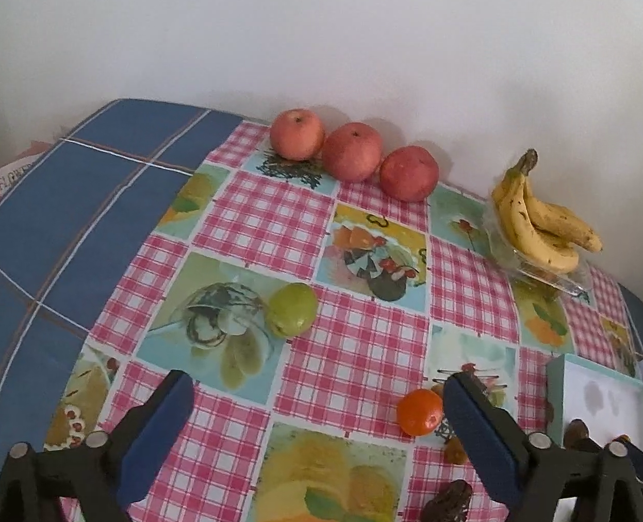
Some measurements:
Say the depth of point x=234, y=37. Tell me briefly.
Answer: I'd say 0.37 m.
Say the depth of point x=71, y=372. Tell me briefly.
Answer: I'd say 0.19 m.
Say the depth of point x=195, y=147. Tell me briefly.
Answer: I'd say 0.39 m.
